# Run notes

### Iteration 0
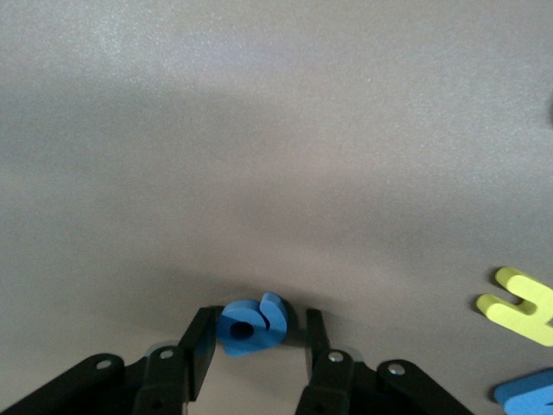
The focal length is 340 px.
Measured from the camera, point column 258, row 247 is 15 centimeters away.
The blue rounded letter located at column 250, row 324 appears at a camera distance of 16 centimeters.
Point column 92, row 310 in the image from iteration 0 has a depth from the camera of 16 centimeters.

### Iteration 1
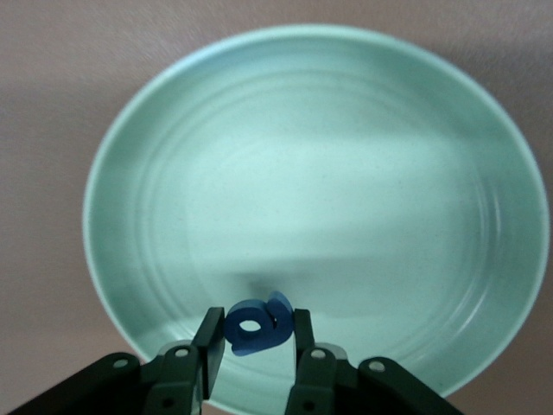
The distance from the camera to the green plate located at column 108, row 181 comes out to 14 centimeters.
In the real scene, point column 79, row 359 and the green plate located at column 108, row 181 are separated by 15 centimeters, point to point.

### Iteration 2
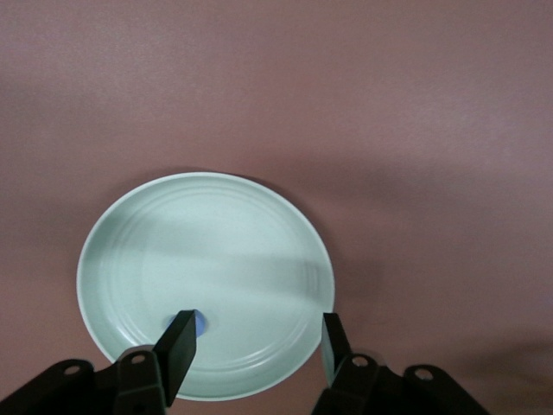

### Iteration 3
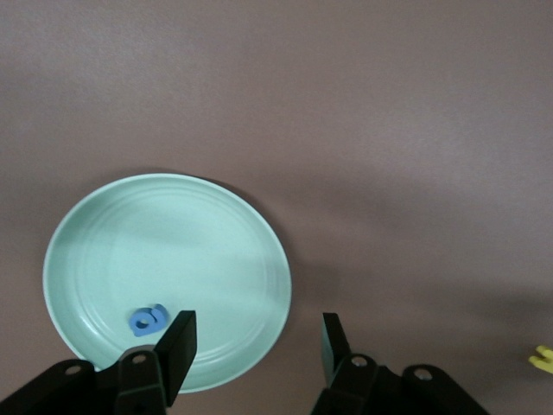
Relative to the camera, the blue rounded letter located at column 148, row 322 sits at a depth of 30 centimeters.
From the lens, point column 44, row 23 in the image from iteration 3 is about 24 centimeters away.
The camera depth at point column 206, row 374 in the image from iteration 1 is 13 centimeters.

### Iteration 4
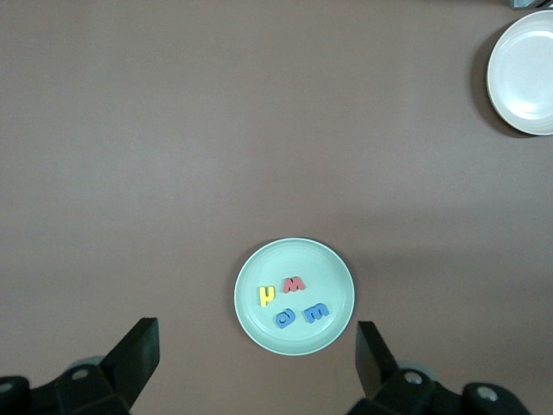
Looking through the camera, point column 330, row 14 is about 55 centimeters away.
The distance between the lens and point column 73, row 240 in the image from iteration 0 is 15 centimeters.
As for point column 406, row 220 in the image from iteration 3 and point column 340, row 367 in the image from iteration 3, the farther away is point column 406, row 220 in the image from iteration 3.
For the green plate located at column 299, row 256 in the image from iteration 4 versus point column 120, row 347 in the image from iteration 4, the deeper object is the green plate located at column 299, row 256 in the image from iteration 4.
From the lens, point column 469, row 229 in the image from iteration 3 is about 32 centimeters away.
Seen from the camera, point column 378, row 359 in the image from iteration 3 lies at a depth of 35 centimeters.
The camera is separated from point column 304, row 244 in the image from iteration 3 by 30 centimeters.
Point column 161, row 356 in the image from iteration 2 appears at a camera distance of 12 centimeters.
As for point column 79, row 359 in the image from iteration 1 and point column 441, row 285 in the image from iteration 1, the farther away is point column 79, row 359 in the image from iteration 1.
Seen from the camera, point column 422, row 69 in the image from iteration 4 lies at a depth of 56 centimeters.
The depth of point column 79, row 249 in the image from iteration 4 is 56 centimeters.
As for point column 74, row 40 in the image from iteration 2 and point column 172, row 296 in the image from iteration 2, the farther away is point column 172, row 296 in the image from iteration 2.
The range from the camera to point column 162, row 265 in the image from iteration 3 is 29 centimeters.
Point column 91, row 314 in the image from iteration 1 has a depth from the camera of 20 centimeters.
